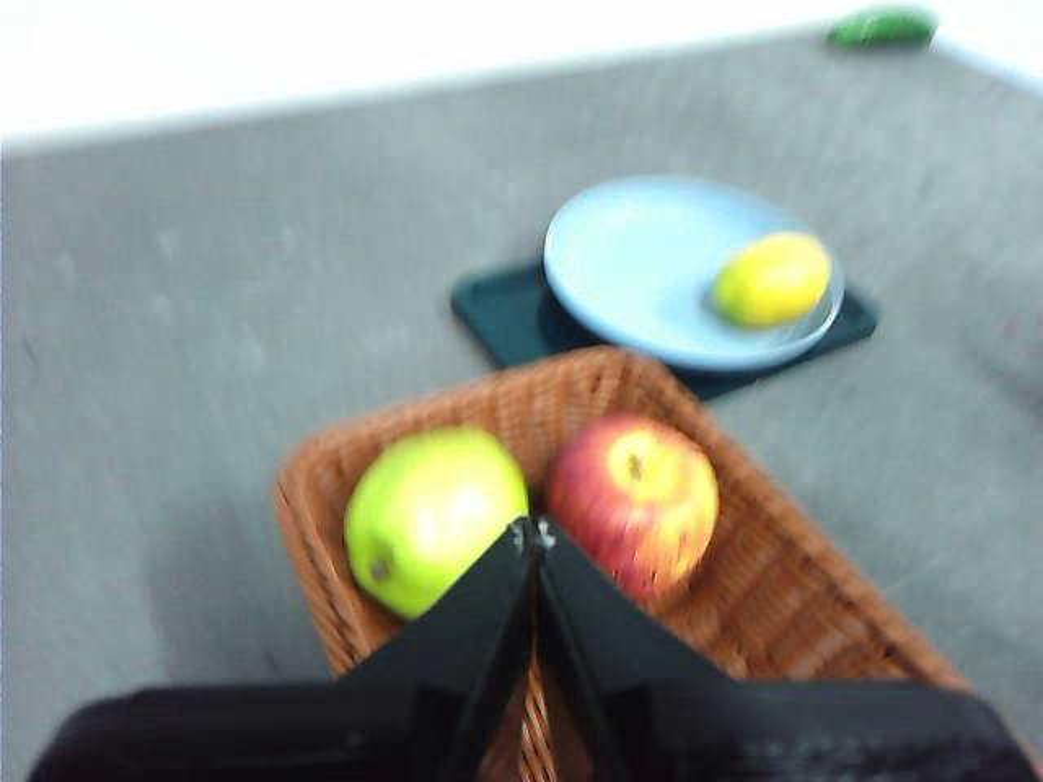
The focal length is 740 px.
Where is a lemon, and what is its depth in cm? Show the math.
Location: (773, 281)
Endpoints: (724, 317), (823, 248)
Apparent span = √((823 − 724)² + (317 − 248)²) = 121 px
Real span ≈ 7.6 cm
Depth = focal length × real span / apparent span = 740 × 7.6 / 121 = 46.5 cm
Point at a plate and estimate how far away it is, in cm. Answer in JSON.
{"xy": [634, 259], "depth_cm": 55.6}
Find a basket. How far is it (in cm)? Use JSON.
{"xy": [765, 605], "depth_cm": 31.5}
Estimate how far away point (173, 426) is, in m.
0.413
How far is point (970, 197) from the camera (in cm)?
67.9
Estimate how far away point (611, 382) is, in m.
0.381
